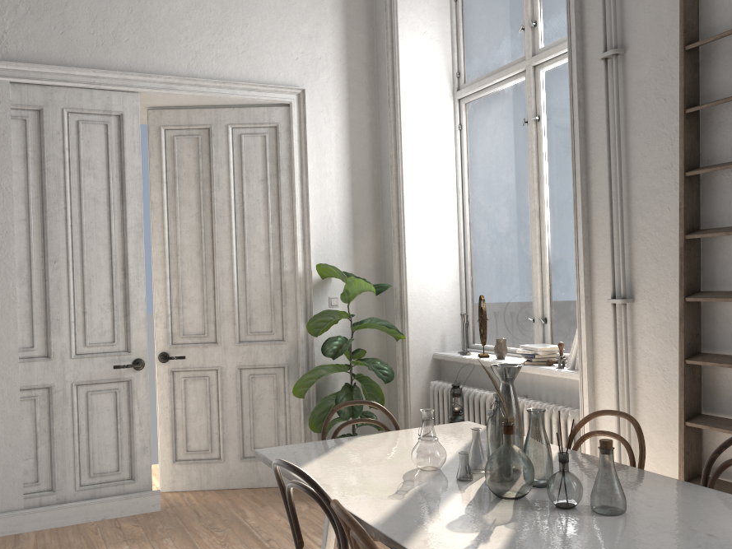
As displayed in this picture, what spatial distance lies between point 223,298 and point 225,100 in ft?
4.69

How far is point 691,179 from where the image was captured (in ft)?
9.90

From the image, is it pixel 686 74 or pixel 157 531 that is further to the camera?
pixel 157 531

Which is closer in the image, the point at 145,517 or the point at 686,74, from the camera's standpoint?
the point at 686,74

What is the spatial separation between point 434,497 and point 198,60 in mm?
3779

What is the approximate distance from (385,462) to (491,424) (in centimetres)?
52

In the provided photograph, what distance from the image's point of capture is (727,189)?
2.94 metres

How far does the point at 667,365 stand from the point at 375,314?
8.91 feet

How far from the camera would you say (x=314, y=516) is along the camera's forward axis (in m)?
4.64

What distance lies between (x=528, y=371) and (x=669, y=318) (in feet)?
4.34

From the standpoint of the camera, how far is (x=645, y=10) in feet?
10.8

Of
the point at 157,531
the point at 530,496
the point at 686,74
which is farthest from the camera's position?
the point at 157,531

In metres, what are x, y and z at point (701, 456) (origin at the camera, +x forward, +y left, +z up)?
(3.06, -1.40, -0.76)

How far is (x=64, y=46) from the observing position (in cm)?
471

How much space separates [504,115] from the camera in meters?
5.08

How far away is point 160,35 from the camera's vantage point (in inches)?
196

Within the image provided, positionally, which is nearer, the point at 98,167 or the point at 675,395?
the point at 675,395

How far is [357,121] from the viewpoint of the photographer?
5.61 meters

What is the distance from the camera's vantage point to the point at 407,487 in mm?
2474

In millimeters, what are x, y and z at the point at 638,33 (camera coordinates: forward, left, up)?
(3331, -1235, 1093)

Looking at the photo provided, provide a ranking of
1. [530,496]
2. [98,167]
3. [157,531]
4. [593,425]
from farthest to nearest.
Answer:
1. [98,167]
2. [157,531]
3. [593,425]
4. [530,496]

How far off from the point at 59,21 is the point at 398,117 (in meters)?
2.35

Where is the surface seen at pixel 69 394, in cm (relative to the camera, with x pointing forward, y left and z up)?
(468, 191, -77)
